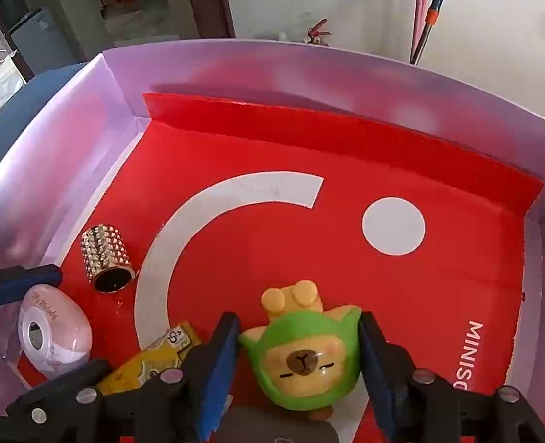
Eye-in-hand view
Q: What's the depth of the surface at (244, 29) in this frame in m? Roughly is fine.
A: 1.12 m
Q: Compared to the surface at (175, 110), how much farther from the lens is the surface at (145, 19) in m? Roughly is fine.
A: 2.36 m
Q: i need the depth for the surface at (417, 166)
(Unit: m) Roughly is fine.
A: 0.14 m
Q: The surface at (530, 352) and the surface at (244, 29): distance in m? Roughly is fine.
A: 1.39 m
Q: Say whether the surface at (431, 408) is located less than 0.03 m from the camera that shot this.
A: no
